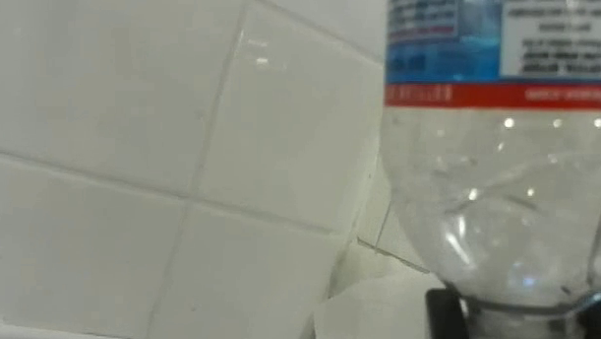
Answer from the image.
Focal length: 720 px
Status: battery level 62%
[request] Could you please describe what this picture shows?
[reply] A clear plastic bottle with a blue, white and red label is seen close up in front of white tiles.
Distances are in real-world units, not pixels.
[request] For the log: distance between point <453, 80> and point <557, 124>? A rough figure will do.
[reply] 2 cm.
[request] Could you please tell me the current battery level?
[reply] The battery level is 62%.
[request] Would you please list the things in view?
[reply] Clear plastic bottle, label, white tiles, dark gripper parts
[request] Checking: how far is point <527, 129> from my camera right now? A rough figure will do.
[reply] 13 cm.
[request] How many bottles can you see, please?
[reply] One bottle
